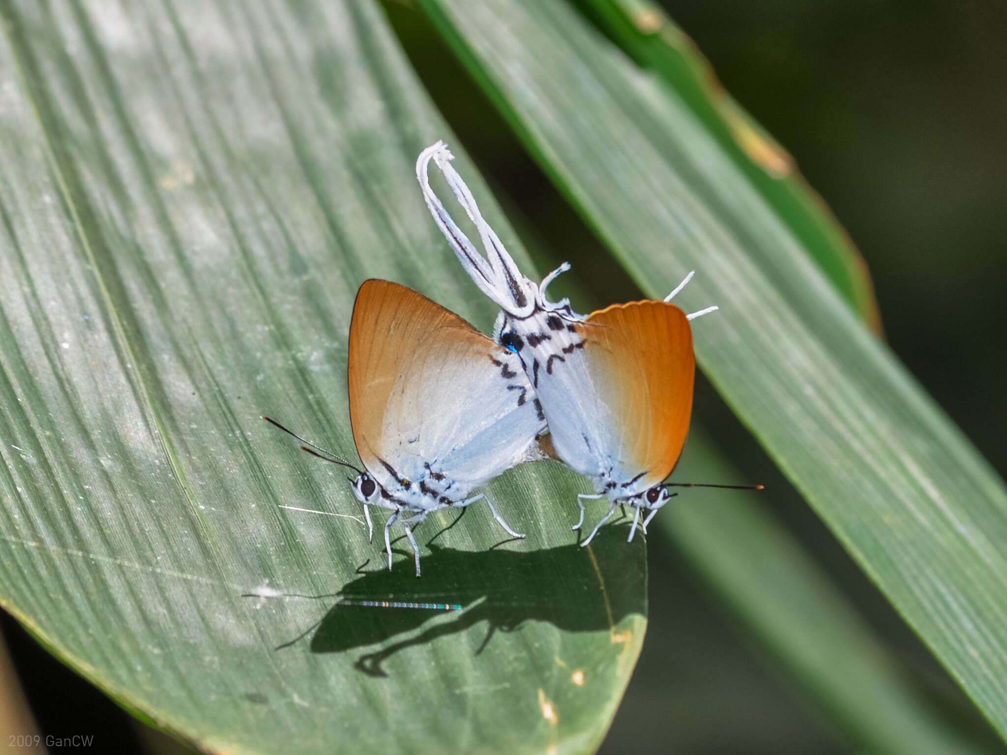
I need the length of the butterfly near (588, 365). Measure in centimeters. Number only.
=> 4.2
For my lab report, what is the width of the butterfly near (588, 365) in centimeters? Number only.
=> 1.9
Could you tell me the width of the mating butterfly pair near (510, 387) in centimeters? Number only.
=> 4.2
